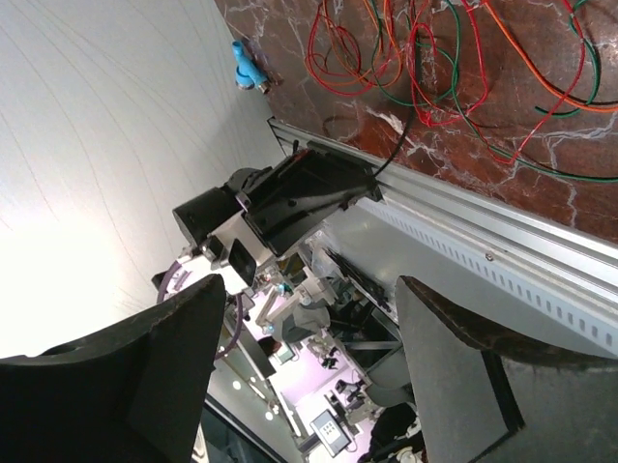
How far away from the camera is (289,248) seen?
392 millimetres

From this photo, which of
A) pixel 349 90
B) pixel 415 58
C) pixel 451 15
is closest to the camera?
pixel 451 15

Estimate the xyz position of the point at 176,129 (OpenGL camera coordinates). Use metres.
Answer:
(-0.280, 0.216, -0.803)

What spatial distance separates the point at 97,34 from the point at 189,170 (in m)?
0.30

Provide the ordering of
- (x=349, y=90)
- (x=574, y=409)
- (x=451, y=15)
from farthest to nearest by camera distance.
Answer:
(x=349, y=90) > (x=451, y=15) > (x=574, y=409)

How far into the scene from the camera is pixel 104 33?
678 mm

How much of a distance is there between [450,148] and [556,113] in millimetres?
121

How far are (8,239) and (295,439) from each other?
373.9 cm

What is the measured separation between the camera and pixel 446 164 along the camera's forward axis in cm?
38.1

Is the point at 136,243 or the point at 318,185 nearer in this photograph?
the point at 318,185

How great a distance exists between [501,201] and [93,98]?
28.53 inches

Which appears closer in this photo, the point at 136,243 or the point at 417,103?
the point at 417,103

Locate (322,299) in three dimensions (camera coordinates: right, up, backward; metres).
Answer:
(0.060, -0.299, -1.672)

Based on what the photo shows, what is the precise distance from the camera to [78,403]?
57 mm

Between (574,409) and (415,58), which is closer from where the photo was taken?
(574,409)

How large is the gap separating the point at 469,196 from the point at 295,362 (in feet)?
13.00

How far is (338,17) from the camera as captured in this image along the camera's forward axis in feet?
1.26

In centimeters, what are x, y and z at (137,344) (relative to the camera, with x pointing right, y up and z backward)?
(-3.5, -2.3, -7.7)

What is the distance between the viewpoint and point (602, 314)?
1.018 ft

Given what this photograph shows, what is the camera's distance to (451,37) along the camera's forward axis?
0.909 feet

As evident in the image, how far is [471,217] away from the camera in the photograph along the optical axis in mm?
397

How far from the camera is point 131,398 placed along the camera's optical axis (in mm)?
72

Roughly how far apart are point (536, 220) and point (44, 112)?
798mm
